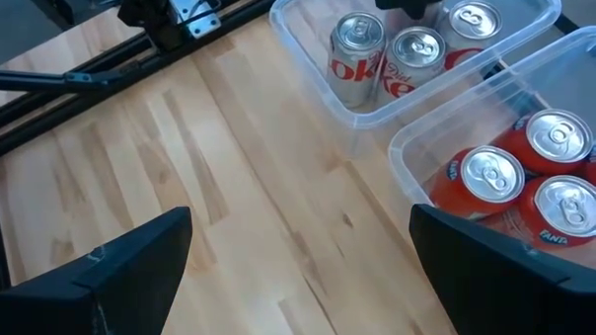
- How far is the red cans at 494,180 laterally from where the fingertips are (cm)? A rough figure will do. Count left as positive.
= -19
- How far must I push the gripper forward so the fingertips line up with the red cans at 494,180 (cm)? A rough figure will do.
= 17
